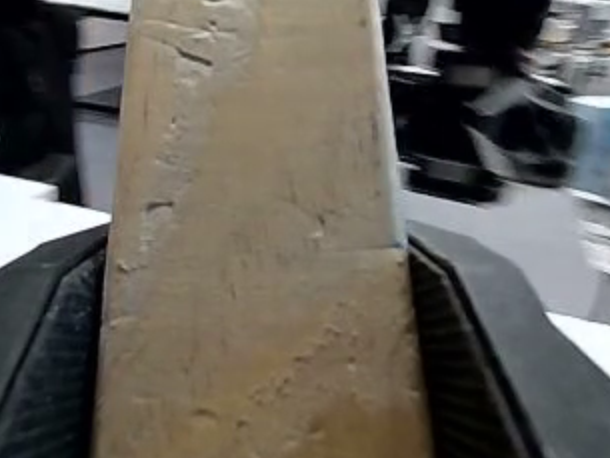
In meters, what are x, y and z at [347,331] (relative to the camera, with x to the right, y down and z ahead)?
(0.005, 0.012, 0.073)

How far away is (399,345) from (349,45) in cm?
4.1

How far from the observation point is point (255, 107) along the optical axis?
3.14 inches

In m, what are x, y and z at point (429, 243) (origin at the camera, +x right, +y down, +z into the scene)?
(0.016, 0.002, 0.080)

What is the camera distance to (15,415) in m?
0.054

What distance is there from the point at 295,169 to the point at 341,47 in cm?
1.9

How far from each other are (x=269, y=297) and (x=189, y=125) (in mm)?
25

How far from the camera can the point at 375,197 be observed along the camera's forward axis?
0.257 feet

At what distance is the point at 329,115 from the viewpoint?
8.0 cm

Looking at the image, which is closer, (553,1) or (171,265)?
(171,265)

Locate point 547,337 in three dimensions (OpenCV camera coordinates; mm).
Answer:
(24, 11, 64)

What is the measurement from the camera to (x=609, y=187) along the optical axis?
32.6 centimetres

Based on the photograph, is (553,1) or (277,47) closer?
(277,47)

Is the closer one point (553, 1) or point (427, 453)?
point (427, 453)

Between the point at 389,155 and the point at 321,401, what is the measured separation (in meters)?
0.032

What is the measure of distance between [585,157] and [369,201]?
276mm

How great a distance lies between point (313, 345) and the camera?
0.072m

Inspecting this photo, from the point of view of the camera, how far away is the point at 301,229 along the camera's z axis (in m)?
0.076

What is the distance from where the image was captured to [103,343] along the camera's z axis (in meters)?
0.072

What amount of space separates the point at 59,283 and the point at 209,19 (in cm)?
4.1

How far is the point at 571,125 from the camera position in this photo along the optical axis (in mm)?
306
